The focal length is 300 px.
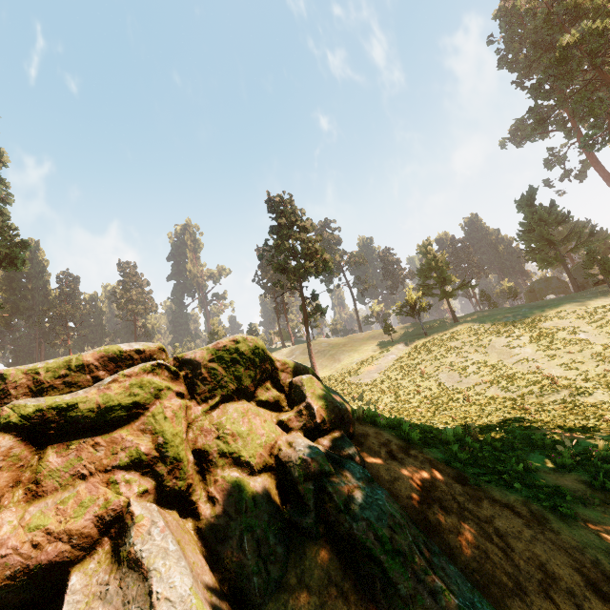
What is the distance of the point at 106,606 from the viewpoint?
326 centimetres

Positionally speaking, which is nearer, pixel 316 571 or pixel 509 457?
pixel 316 571

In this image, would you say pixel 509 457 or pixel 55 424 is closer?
pixel 55 424

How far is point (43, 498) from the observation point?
389cm

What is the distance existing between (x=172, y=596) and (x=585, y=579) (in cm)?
670

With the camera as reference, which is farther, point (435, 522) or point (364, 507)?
point (435, 522)

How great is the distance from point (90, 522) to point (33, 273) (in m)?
93.1

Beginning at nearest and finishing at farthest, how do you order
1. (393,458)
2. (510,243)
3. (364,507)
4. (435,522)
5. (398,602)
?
(398,602) → (364,507) → (435,522) → (393,458) → (510,243)

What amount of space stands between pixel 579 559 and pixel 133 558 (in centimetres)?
752

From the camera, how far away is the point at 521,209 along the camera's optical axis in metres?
44.7

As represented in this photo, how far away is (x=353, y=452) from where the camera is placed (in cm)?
602

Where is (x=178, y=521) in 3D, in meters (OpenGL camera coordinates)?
(-1.77, -3.04, -4.27)

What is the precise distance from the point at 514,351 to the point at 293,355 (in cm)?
3408

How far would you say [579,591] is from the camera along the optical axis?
495cm

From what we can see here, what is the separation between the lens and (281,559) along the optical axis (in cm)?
423

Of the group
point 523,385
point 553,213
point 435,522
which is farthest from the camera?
point 553,213

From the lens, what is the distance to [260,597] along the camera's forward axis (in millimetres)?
3879

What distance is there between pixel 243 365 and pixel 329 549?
3.21 m

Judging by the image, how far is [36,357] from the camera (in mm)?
66625

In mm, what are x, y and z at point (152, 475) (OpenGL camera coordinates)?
(-2192, -2438, -4371)

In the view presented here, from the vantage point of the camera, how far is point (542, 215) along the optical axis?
137 ft

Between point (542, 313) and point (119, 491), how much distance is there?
3993cm

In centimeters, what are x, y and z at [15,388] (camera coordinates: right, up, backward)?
(-460, -133, -485)
